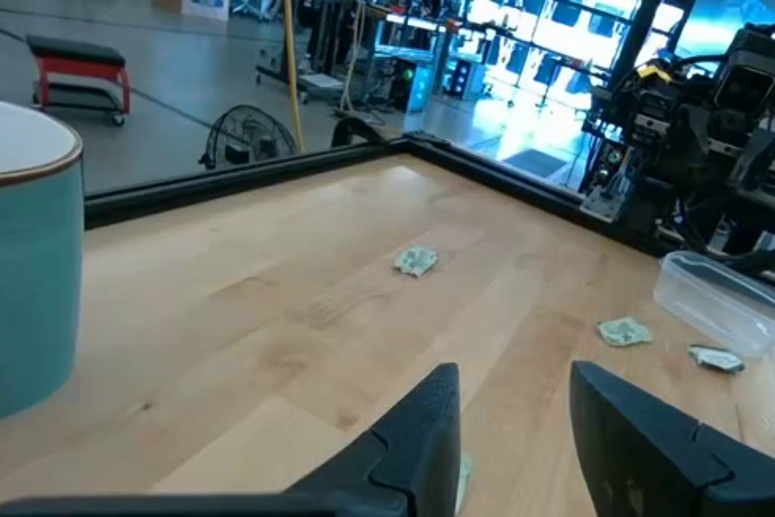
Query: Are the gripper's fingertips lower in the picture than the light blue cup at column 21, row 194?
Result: yes
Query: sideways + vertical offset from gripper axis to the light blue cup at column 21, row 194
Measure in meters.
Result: left by 0.176 m and up by 0.025 m
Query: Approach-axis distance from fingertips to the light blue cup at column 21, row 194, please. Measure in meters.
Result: 0.092 m
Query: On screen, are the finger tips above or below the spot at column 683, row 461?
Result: above
